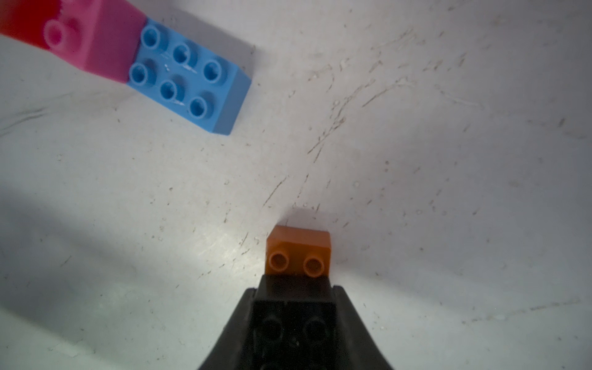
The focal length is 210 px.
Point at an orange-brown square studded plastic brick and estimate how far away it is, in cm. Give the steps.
Position in the image: (299, 248)
Opposite edges: (266, 249), (330, 253)
Apparent span = sqrt((330 - 266)**2 + (253 - 249)**2) = 64 px
Real span ~ 3.0 cm
Depth = focal length * real span / apparent span = 210 * 3.0 / 64 = 9.8 cm
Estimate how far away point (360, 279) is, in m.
0.117
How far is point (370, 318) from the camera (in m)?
0.119
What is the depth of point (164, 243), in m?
0.131
